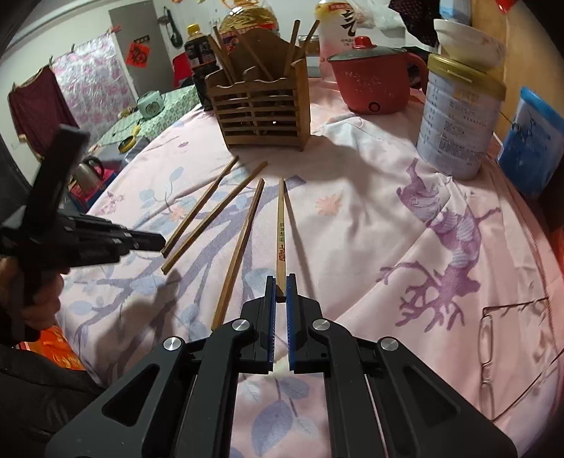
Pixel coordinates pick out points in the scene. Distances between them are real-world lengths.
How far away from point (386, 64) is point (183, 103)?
1804 mm

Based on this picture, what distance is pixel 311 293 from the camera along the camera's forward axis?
0.190 meters

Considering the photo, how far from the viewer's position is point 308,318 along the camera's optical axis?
8.8 cm

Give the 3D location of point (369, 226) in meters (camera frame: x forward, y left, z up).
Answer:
(0.225, -0.095, 0.003)

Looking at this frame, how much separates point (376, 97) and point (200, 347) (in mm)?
439

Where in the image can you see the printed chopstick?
(280, 230)

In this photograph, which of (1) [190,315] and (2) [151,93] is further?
(2) [151,93]

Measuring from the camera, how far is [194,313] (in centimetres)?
19.0

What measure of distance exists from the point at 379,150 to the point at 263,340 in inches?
12.76

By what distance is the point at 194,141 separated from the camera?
411 mm

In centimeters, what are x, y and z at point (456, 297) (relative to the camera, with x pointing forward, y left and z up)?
(15.4, -16.7, -6.6)

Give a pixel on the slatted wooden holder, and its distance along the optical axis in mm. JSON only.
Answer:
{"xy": [263, 116], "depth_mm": 294}

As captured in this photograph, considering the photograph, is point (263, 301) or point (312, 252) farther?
point (312, 252)

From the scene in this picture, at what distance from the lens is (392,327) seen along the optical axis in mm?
157

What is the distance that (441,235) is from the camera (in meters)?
0.201

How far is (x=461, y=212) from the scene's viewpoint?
8.12 inches

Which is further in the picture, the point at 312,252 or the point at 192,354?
the point at 312,252

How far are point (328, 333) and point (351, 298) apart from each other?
4.59 inches

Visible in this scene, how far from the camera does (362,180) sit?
268 mm
